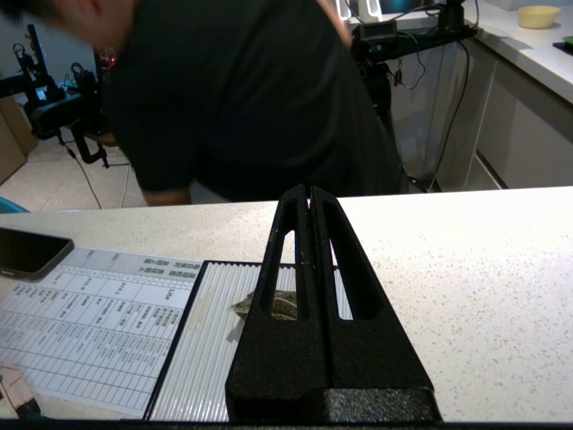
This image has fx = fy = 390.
(1) Guess how far the surface at column 210, row 153 is from the lens. Measure in inches. A rough figure will do.
Solution: 26 in
(2) What is the range offset of the surface at column 13, row 160 behind the surface at column 520, row 325 (inches)? A rough figure will do.
Solution: 74 in
(3) Which of the surface at column 535, row 110 and the surface at column 379, row 190 is at the front, depth-wise?
Solution: The surface at column 379, row 190
